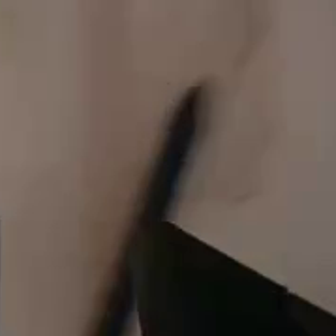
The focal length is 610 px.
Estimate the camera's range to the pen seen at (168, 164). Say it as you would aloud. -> One hundred ninety-six millimetres.
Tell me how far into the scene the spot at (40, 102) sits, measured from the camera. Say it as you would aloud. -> One hundred ninety-four millimetres.
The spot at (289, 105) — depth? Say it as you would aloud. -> Two hundred eight millimetres.
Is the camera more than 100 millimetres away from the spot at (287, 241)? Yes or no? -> Yes.
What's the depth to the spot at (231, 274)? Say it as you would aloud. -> Eighty-six millimetres.
